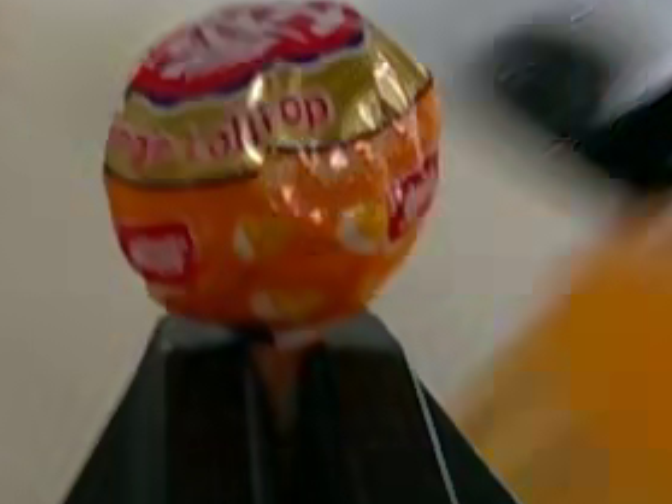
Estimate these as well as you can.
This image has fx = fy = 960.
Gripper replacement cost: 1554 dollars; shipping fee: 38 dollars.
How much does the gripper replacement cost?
1554 dollars
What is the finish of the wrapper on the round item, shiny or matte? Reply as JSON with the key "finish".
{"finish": "shiny"}
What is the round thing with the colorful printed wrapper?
It is a wrapped lollipop.
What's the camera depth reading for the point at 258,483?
Maybe 0.066 metres.
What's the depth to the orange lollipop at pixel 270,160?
It's roughly 0.074 metres from the lens.
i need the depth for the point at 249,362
About 0.077 metres from the camera.
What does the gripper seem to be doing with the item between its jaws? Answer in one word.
Holding
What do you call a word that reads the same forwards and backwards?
A palindrome
